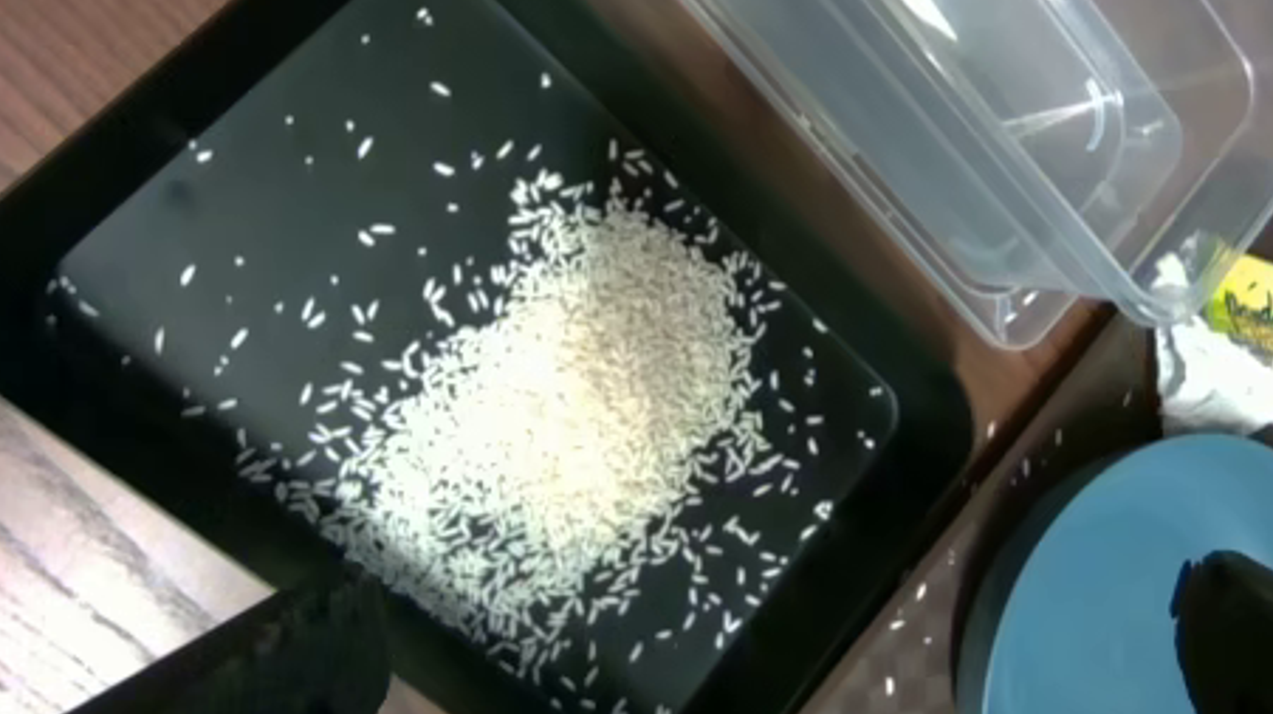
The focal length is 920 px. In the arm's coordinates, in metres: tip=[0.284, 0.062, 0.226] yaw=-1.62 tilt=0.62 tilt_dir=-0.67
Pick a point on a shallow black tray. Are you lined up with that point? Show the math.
Shallow black tray: pixel (125, 210)
Spot straight below the gripper: (508, 403)
Offset right in the picture ≈ -0.111 m
Offset up in the picture ≈ 0.061 m
Picture right, in the arm's axes = (cos(yaw), sin(yaw)) = (cos(-1.62), sin(-1.62)) = (-0.049, -0.999)
Picture up, in the arm's axes = (-sin(yaw), cos(yaw)) = (0.999, -0.049)
Move = offset right * picture right + offset up * picture up = -0.111 * (-0.049, -0.999) + 0.061 * (0.999, -0.049) = (0.066, 0.108) m
New position = tip + move = (0.284, 0.062) + (0.066, 0.108) = (0.350, 0.170) m
Length of the move = sqrt(0.066^2 + 0.108^2) = 0.127 m
Lined up (within 0.02 m)? 0.127 >= 0.02, so no
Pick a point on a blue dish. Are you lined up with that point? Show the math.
Blue dish: pixel (1071, 692)
Spot straight below the gripper: (508, 403)
Offset right in the picture ≈ 0.235 m
Offset up in the picture ≈ -0.131 m
Picture right, in the arm's axes = (cos(yaw), sin(yaw)) = (cos(-1.62), sin(-1.62)) = (-0.049, -0.999)
Picture up, in the arm's axes = (-sin(yaw), cos(yaw)) = (0.999, -0.049)
Move = offset right * picture right + offset up * picture up = 0.235 * (-0.049, -0.999) + (-0.131) * (0.999, -0.049) = (-0.142, -0.228) m
New position = tip + move = (0.284, 0.062) + (-0.142, -0.228) = (0.142, -0.166) m
Length of the move = sqrt((-0.142)^2 + (-0.228)^2) = 0.269 m
Lined up (within 0.02 m)? 0.269 >= 0.02, so no
